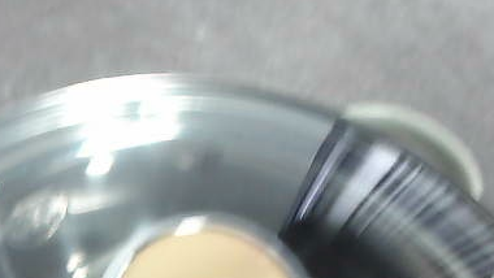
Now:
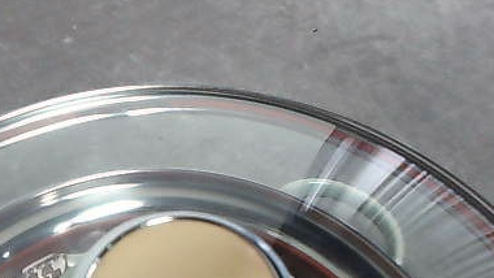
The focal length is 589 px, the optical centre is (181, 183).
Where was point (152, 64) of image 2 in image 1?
out of view
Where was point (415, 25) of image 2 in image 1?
out of view
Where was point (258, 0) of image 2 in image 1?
out of view
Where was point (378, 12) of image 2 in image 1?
out of view
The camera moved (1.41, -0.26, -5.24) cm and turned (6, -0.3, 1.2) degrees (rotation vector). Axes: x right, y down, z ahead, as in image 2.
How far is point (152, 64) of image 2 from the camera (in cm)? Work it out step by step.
Match in image 1: out of view, so can't triangulate
Estimated depth ≈ 58.6 cm
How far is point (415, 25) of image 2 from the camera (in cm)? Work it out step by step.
Match in image 1: out of view, so can't triangulate
Estimated depth ≈ 64.0 cm
